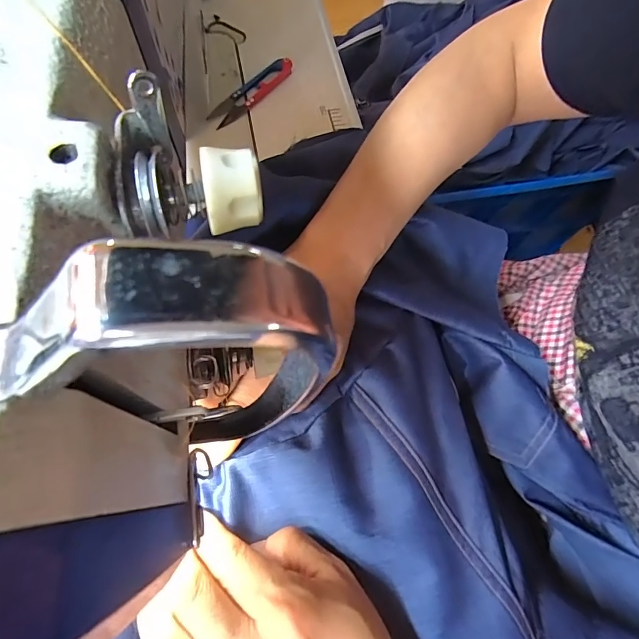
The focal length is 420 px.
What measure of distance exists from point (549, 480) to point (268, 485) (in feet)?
0.653

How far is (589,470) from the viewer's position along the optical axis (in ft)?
1.028

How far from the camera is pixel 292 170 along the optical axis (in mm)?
297

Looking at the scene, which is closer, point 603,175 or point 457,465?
point 457,465

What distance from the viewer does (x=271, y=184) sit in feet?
0.916

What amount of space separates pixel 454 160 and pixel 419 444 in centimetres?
19.9

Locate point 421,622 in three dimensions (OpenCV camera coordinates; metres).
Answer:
(0.053, 0.157, 0.241)

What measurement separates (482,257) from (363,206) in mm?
149

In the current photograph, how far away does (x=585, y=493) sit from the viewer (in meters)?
0.310

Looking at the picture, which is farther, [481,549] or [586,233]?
[586,233]

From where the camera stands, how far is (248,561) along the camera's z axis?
0.213 metres

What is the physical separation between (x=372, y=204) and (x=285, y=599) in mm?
224

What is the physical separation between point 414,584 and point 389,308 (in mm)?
164

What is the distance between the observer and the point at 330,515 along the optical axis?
0.810ft

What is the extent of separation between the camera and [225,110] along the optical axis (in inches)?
14.49

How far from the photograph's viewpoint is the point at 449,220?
366 mm

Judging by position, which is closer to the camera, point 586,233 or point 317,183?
point 317,183

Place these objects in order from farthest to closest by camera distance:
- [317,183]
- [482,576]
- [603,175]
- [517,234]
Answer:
1. [517,234]
2. [603,175]
3. [317,183]
4. [482,576]

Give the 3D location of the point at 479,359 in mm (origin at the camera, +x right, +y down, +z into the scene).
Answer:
(121, 29, 333)

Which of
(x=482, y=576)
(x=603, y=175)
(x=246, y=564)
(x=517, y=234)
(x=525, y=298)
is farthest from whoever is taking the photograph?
(x=517, y=234)

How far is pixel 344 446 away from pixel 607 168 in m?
0.865

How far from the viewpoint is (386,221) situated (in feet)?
0.939

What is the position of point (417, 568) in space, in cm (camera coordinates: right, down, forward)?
(5.2, 13.2, 24.4)
